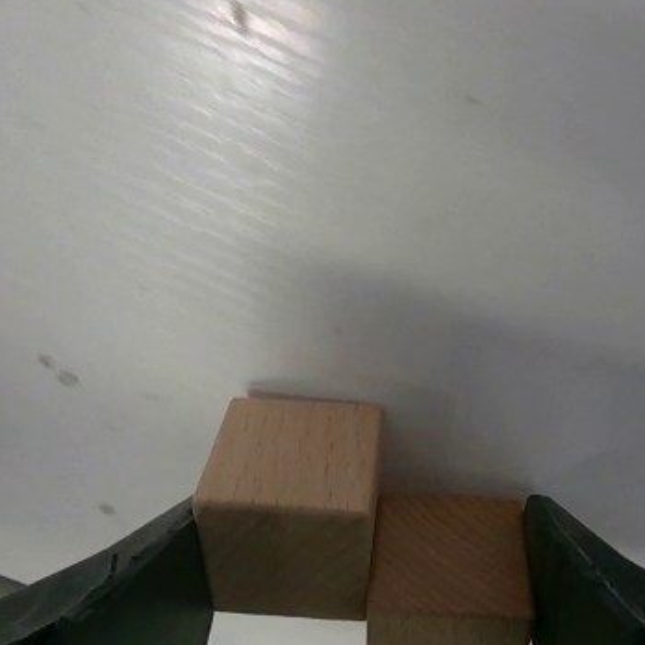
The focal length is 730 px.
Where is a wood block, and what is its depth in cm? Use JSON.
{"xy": [291, 479], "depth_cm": 12.7}
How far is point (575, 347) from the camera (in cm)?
12.7
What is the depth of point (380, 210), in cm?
11.9
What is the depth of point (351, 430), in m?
0.137
